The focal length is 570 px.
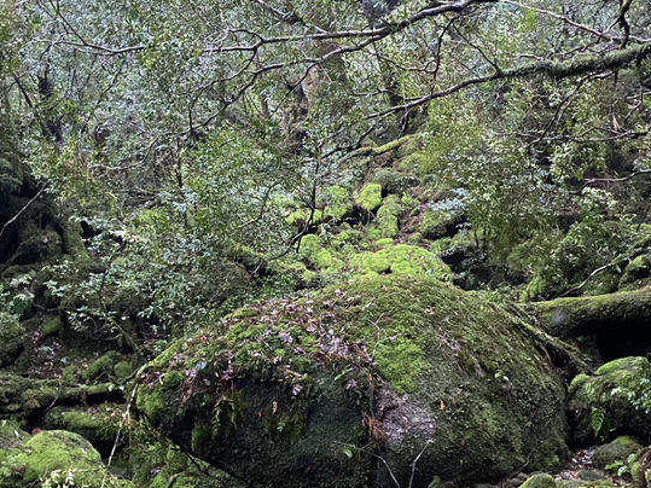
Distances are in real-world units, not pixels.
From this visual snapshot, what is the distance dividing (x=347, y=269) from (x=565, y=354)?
17.7 ft

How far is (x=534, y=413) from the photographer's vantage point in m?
5.63

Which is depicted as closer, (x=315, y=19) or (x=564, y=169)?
(x=315, y=19)

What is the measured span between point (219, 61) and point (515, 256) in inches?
270

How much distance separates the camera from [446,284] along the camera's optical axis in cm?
668

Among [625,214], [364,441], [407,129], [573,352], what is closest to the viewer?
[364,441]

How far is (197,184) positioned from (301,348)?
317cm

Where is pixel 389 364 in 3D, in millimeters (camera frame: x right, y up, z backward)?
(597, -1120, -5356)

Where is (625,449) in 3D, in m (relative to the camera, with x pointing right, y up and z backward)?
(2.59, -1.78, -4.99)

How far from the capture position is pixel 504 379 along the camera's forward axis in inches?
221

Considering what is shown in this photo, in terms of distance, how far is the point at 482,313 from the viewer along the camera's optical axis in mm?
6332

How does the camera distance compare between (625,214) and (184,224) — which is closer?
(184,224)

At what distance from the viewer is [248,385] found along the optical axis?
5.38 m

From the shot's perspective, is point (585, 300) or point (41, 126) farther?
point (41, 126)

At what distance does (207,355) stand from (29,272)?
8017 millimetres

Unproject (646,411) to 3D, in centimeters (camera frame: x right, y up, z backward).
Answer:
(280, -146, -502)

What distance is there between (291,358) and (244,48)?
10.5 feet

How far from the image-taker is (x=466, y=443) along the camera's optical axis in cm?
503

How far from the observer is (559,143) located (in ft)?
32.5

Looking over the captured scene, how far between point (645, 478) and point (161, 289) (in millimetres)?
6177

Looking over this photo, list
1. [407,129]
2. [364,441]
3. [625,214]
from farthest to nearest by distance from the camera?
[407,129]
[625,214]
[364,441]

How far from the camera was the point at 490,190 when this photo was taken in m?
9.40

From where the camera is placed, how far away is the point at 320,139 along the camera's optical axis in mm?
6865
